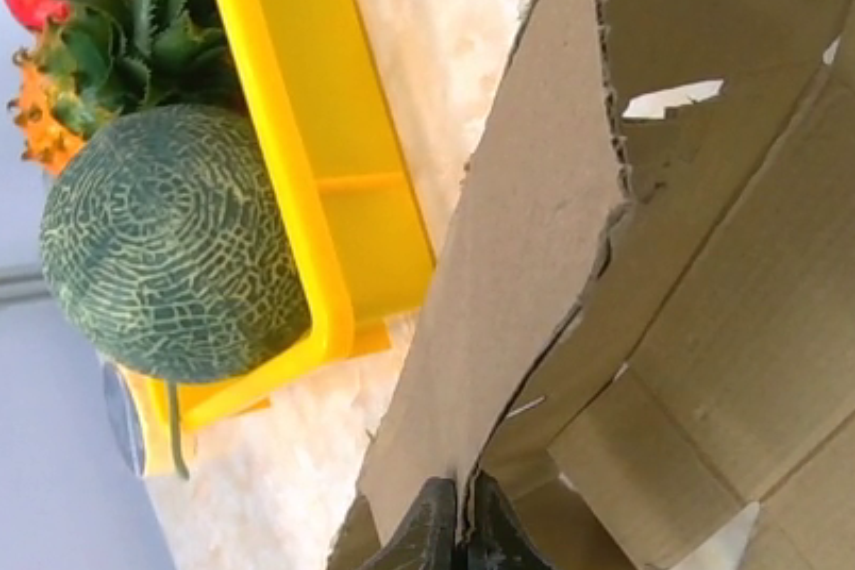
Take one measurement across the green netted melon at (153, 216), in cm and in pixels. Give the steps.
Real size ≈ 11.1 cm
Edge pixels: (124, 117), (203, 381)
Size in the image = √((203 − 124)² + (381 − 117)²) = 276 px
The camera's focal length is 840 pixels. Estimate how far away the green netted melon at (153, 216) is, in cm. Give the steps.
Distance from the camera = focal length × real size ÷ size in the image = 840 × 11.1 ÷ 276 = 33.8 cm
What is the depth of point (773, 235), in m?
0.21
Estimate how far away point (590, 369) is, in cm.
24.3
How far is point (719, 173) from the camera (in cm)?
19.7
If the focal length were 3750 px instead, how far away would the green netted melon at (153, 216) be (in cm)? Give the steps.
Distance from the camera = focal length × real size ÷ size in the image = 3750 × 11.1 ÷ 276 = 150.8 cm
